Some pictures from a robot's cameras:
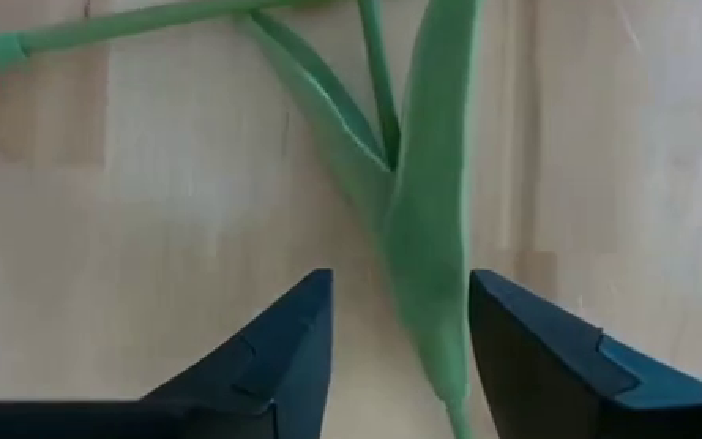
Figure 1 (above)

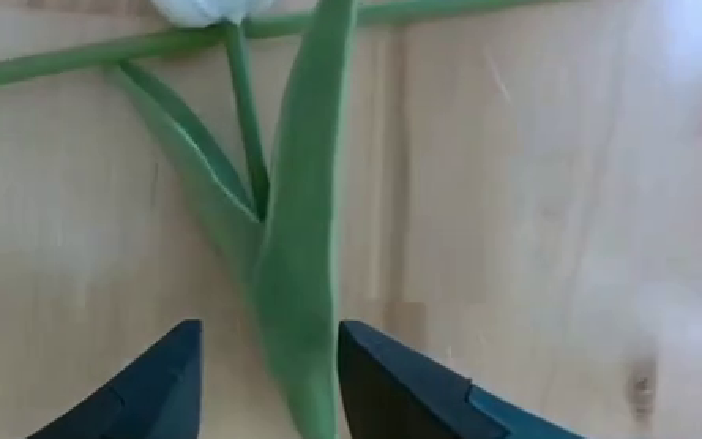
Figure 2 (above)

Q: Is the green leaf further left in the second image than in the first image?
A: yes
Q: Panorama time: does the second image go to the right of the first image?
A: yes
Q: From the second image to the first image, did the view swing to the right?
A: no
